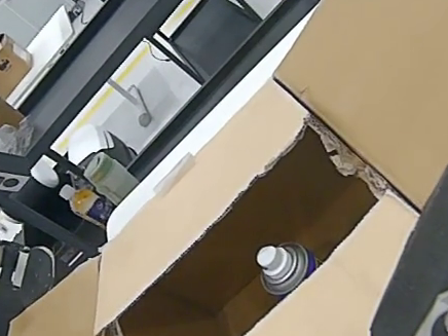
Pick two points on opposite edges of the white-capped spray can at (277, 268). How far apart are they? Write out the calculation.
Real size ≈ 3.7 cm
Edge pixels: (262, 280), (305, 248)
Size in the image = √((305 − 262)² + (280 − 248)²) = 54 px
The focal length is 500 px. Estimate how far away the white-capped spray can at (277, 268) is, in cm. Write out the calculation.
Distance = focal length × real size ÷ size in the image = 500 × 3.7 ÷ 54 = 34.3 cm
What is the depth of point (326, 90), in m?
0.35
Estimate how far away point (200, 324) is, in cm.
48.3
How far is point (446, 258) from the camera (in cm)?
8.3
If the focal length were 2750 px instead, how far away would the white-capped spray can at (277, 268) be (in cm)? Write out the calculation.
Distance = focal length × real size ÷ size in the image = 2750 × 3.7 ÷ 54 = 188.4 cm
